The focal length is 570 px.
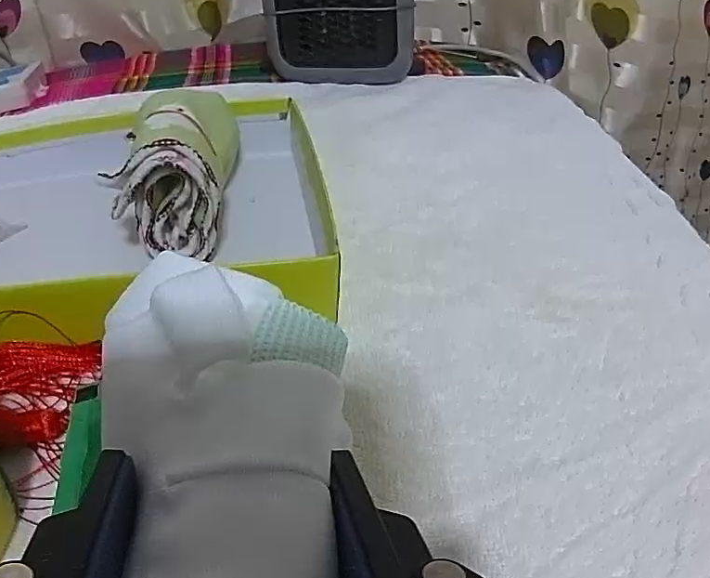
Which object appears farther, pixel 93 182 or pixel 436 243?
pixel 93 182

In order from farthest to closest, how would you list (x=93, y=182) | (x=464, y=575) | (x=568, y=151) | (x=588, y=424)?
(x=568, y=151)
(x=93, y=182)
(x=588, y=424)
(x=464, y=575)

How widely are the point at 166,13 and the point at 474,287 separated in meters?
0.458

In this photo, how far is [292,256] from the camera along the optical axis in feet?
0.797

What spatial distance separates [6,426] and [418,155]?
0.833 ft

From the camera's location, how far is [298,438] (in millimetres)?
109

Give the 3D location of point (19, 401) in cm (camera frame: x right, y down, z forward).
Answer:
(-11.6, 3.9, 17.1)

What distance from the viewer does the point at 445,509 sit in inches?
6.23

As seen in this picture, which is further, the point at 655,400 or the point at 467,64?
the point at 467,64

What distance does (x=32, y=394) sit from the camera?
0.575 ft

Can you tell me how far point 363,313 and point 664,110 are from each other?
621 millimetres

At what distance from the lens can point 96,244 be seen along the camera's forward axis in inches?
9.53

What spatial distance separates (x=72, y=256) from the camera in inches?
9.23

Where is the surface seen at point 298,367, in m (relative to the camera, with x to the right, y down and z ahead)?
(-0.012, 0.017, 0.120)

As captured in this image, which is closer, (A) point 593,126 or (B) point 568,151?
(B) point 568,151

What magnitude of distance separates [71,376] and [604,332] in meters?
0.208

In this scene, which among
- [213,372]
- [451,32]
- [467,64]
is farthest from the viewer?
[451,32]

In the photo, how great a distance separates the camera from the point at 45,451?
0.162m

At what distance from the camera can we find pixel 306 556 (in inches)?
3.65

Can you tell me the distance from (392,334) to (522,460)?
2.71 inches

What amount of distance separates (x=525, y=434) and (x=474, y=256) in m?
0.097

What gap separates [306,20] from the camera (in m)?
0.409

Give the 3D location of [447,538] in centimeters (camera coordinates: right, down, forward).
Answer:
(2.9, 6.9, 15.1)
